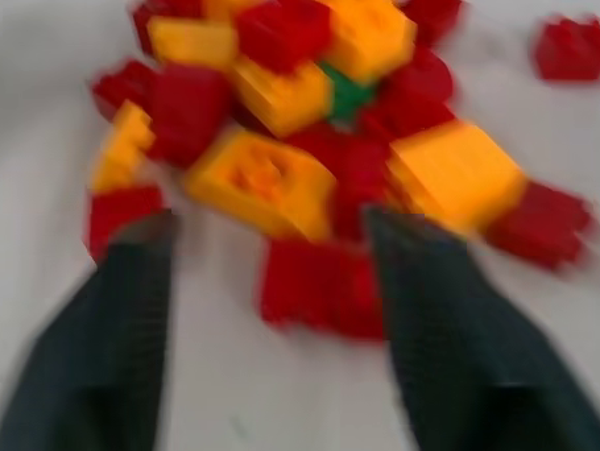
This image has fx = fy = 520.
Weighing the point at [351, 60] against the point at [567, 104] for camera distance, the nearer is the point at [351, 60].
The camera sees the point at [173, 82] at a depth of 8.5 inches.
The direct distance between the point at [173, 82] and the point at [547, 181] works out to 6.4 inches.
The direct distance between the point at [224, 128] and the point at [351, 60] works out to 2.4 inches.
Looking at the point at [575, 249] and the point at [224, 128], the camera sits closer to the point at [575, 249].
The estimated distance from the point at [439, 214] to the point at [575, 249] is 1.9 inches.
